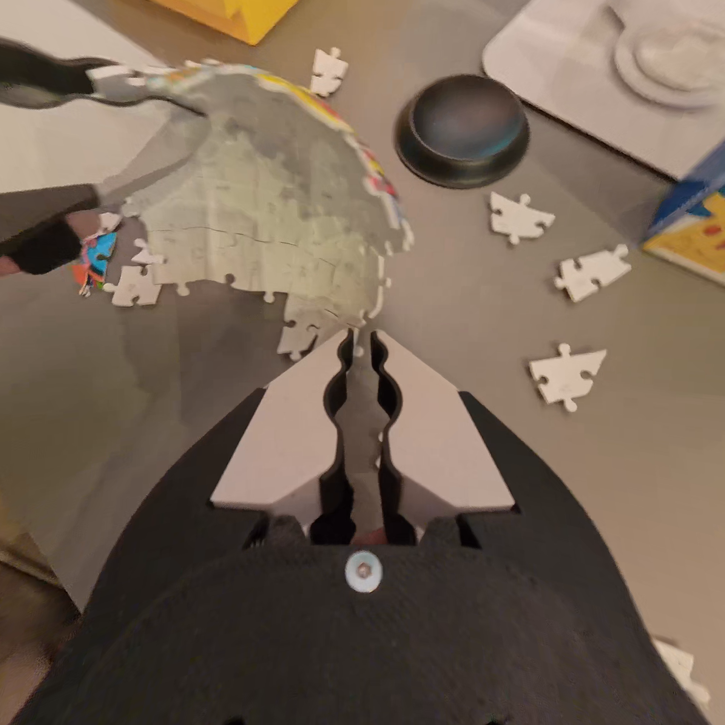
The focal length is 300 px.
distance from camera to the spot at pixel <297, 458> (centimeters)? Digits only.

7.3

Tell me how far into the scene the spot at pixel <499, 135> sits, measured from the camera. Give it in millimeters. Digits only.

193

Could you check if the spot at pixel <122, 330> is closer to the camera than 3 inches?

no

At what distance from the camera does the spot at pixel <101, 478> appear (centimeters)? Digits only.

16.7

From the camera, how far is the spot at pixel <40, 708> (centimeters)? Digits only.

3.9

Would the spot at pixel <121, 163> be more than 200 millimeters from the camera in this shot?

no

